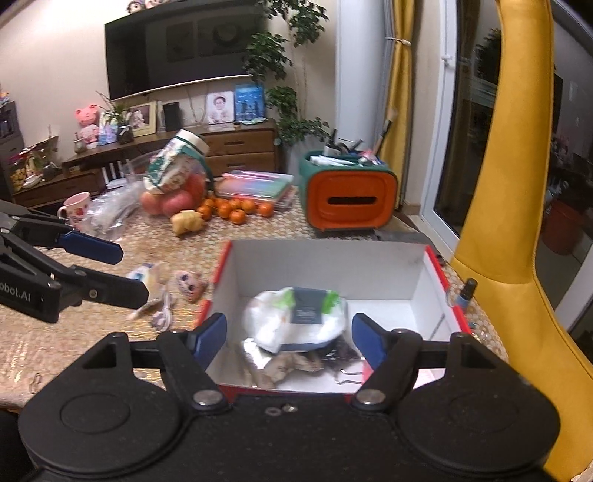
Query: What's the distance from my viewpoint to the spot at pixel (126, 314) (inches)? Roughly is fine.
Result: 15in.
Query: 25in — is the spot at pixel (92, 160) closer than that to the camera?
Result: no
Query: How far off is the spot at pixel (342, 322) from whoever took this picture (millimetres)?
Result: I'd estimate 311mm.
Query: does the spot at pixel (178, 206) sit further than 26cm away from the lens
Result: yes
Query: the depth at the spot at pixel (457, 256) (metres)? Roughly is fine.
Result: Looks like 0.50m.
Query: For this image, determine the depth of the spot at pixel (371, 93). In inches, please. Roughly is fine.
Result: 54in from the camera.
